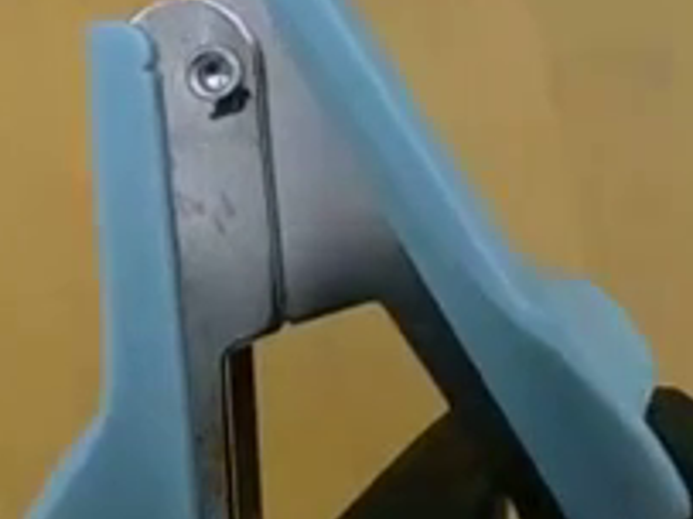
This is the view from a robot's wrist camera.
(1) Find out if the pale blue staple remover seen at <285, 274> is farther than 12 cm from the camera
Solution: no
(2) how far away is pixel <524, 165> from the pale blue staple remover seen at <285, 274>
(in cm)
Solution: 6.2 cm
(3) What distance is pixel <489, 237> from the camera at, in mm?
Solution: 85 mm
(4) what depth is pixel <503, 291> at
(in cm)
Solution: 8.3 cm
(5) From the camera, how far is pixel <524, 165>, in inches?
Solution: 5.6 in
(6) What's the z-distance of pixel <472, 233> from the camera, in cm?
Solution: 8.4 cm
